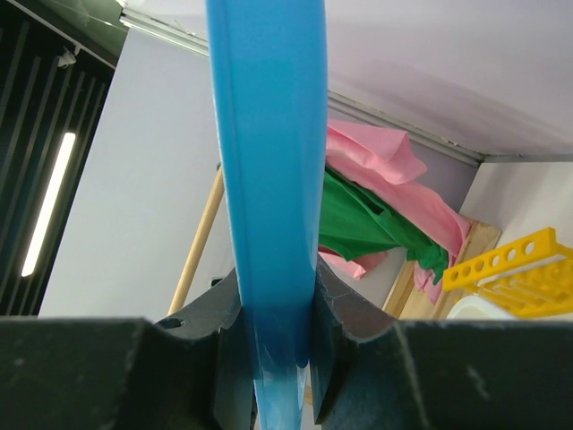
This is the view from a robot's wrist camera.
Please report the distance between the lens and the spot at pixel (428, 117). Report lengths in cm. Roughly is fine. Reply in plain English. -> 75 cm, roughly.
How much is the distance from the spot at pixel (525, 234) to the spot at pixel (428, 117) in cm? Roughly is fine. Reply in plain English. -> approx 30 cm
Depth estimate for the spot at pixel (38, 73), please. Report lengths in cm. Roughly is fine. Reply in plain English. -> 217 cm from the camera.
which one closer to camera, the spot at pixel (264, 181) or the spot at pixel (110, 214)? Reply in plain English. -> The spot at pixel (264, 181), I think.
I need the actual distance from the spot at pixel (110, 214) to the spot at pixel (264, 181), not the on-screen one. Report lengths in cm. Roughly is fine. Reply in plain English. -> 94 cm or so.
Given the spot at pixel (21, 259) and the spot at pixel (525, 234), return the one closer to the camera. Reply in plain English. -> The spot at pixel (525, 234) is the nearer one.
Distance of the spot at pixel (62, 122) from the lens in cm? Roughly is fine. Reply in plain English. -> Close to 242 cm.
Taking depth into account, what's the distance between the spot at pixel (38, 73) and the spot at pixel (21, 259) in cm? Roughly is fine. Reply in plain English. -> Estimated: 127 cm.
